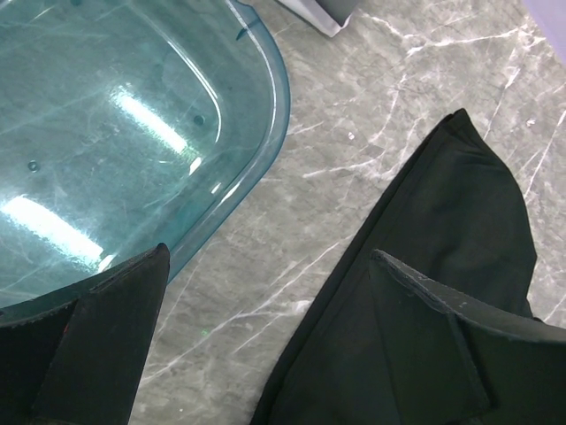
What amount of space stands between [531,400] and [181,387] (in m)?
0.324

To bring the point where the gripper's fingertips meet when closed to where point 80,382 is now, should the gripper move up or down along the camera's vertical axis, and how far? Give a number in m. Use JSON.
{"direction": "down", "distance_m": 0.024}

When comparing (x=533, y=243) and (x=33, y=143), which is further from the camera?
(x=533, y=243)

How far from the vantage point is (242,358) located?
33.7 cm

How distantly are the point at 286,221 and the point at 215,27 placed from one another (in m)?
0.186

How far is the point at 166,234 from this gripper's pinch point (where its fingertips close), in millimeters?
182

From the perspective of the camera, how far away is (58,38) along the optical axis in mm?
268

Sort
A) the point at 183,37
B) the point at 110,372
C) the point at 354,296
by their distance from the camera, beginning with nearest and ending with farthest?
1. the point at 110,372
2. the point at 183,37
3. the point at 354,296

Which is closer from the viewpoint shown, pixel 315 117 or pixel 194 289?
pixel 194 289

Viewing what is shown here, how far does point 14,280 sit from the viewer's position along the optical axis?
272 millimetres

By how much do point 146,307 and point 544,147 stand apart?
1.679 feet

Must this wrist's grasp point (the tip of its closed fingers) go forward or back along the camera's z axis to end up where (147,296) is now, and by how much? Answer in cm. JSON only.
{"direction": "back", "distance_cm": 2.3}

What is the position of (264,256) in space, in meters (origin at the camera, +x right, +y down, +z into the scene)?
(-0.016, 0.040, 0.335)

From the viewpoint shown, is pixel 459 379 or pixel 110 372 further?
pixel 110 372

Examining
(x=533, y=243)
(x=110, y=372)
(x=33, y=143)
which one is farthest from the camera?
(x=533, y=243)

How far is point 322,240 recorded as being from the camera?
13.89 inches

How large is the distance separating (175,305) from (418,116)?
12.48 inches

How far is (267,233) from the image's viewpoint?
0.334 metres

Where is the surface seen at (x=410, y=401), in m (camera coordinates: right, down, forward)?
(0.038, 0.055, 0.101)

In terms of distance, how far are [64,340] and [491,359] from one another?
0.296ft

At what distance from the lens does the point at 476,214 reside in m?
0.413

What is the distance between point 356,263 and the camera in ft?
1.199

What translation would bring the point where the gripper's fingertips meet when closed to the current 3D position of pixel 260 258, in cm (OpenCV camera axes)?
(-1.5, 2.4, 18.5)

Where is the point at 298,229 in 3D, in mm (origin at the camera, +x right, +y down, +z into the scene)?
(17, 15, 344)

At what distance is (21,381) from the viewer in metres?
0.067

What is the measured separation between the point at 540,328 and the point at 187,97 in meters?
0.295

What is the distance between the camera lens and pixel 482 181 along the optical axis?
409 mm
